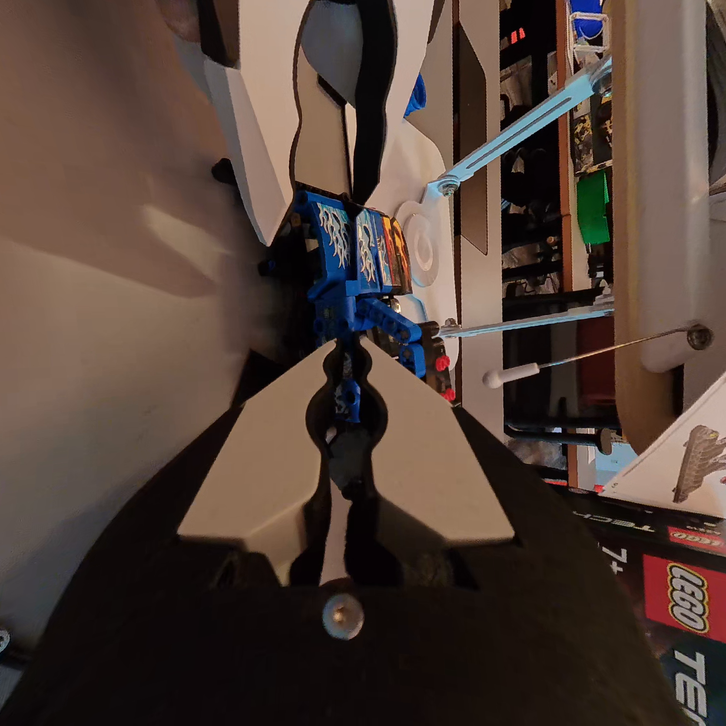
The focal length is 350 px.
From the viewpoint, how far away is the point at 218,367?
0.167 metres

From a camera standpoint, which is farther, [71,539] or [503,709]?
[71,539]

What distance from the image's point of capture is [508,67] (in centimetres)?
205.9

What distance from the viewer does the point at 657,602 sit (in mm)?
168

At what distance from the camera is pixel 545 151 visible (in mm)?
1598

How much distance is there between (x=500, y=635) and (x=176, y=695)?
0.137 ft

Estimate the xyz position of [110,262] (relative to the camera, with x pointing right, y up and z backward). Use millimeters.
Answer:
(-98, 38, -132)

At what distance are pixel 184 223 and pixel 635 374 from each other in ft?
0.767

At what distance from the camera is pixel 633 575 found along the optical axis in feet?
0.570

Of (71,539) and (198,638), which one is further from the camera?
(71,539)

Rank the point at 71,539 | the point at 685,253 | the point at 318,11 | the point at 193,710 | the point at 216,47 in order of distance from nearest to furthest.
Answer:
the point at 193,710 < the point at 216,47 < the point at 71,539 < the point at 318,11 < the point at 685,253

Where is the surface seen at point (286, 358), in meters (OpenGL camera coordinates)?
(-0.045, 0.002, -0.201)

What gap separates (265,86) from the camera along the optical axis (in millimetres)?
103

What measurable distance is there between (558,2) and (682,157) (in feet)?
6.863

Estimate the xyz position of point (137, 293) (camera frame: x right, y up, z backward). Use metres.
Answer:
(-0.092, 0.028, -0.139)

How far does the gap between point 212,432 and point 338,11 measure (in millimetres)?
160

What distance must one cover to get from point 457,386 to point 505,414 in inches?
39.59

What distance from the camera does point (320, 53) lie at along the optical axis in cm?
15.3

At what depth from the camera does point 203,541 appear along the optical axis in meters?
0.060

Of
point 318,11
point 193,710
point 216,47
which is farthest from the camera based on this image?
point 318,11

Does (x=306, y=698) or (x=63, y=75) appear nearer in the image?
(x=306, y=698)

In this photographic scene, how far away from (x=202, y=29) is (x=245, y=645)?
0.442ft

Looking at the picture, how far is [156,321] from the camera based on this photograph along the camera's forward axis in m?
0.145
